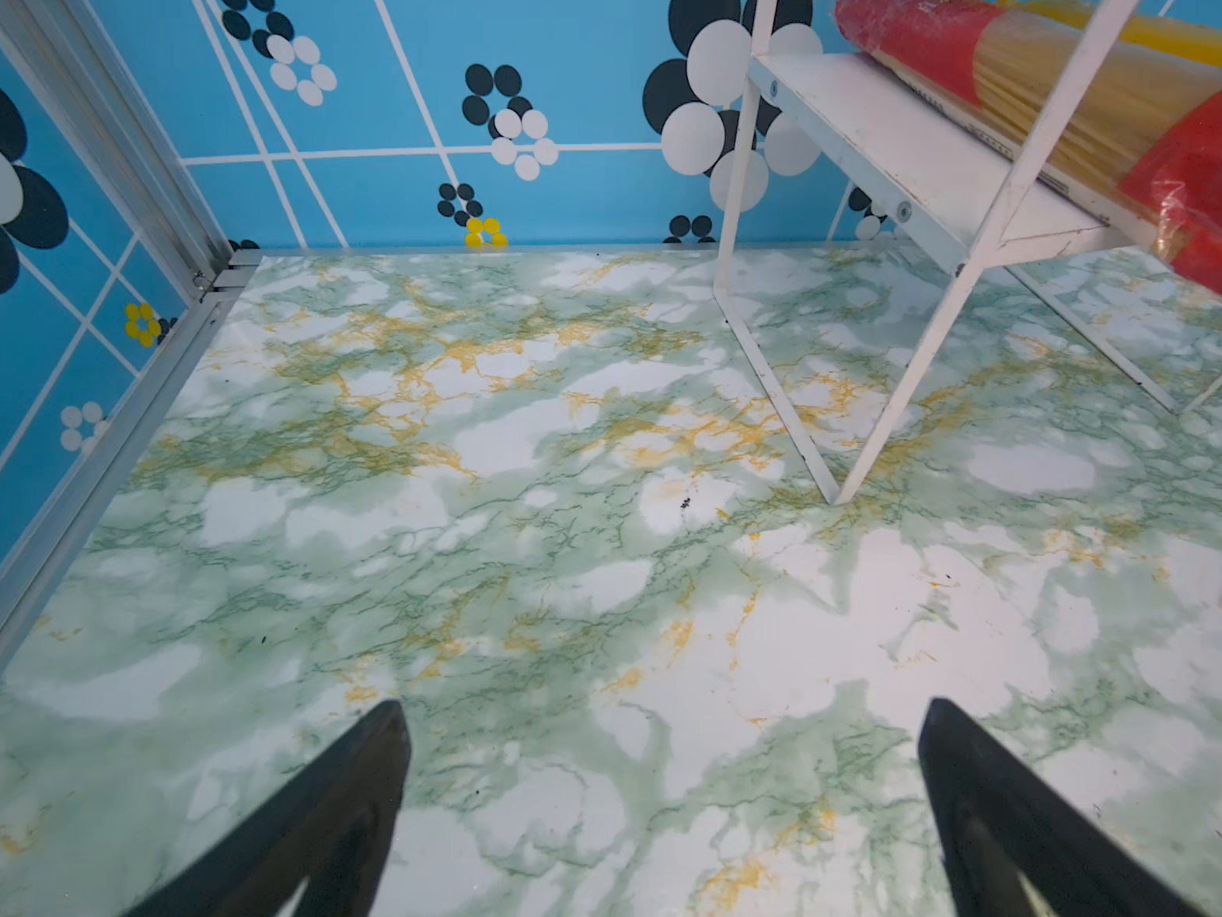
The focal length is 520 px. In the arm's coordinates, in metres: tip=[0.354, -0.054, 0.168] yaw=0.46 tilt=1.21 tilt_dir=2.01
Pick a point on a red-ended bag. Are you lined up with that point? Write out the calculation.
Red-ended bag: pixel (1214, 178)
Where the gripper would land if lowered vertically: (638, 847)
Gap right in the image: about 0.192 m
Gap up in the image: about 0.153 m
Image right, in the arm's axes = (cos(yaw), sin(yaw)) = (cos(0.46), sin(0.46)) = (0.896, 0.444)
Image up, in the arm's axes = (-sin(yaw), cos(yaw)) = (-0.444, 0.896)
Move = gap right * image right + gap up * image up = 0.192 * (0.896, 0.444) + 0.153 * (-0.444, 0.896) = (0.104, 0.222) m
New position = tip + move = (0.354, -0.054) + (0.104, 0.222) = (0.458, 0.168) m
Length of the move = sqrt(0.104^2 + 0.222^2) = 0.245 m
Lined up (within 0.02 m)? 0.245 >= 0.02, so no
